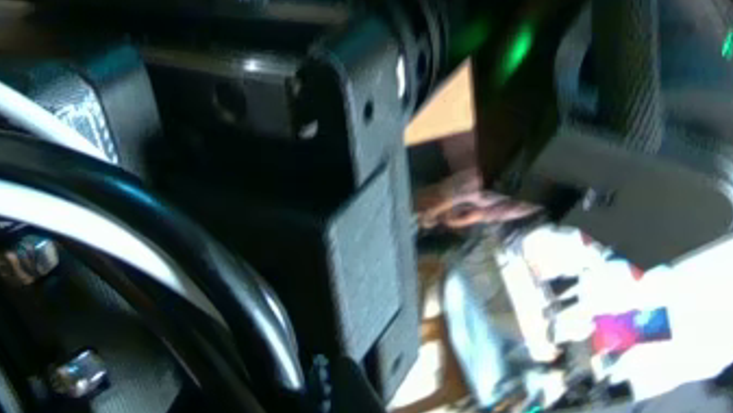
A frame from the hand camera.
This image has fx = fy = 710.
camera range to pixel (44, 381): 95 millimeters.
distance pixel (44, 381) to pixel (142, 405): 14 millimeters.
camera-to-pixel (610, 214) distance: 170 millimeters.
